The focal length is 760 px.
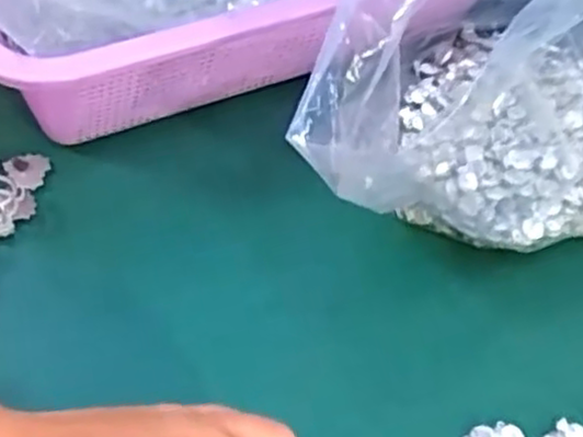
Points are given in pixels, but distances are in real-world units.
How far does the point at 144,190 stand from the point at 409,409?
147 mm

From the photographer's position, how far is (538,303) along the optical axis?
351 millimetres

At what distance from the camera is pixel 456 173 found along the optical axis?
1.093ft

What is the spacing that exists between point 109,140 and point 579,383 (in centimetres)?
22.9

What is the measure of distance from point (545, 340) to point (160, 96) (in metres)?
0.20

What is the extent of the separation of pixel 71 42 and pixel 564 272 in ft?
0.79

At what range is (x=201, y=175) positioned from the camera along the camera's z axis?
1.176ft

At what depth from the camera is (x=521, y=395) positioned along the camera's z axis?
32.3cm

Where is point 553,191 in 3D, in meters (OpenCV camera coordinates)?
(0.108, -0.013, 0.332)

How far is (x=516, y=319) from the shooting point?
345 mm

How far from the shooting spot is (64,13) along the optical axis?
29.7cm

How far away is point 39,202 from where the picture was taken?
33.6cm

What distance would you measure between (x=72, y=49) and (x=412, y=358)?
0.18m

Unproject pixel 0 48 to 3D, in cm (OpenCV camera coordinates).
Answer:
(-11.0, -6.4, 27.5)

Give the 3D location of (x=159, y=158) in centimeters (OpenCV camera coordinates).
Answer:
(-6.4, -2.9, 36.1)

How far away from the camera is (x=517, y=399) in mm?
322

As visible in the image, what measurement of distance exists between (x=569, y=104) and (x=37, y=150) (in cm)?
24.5

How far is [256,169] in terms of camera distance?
366 mm
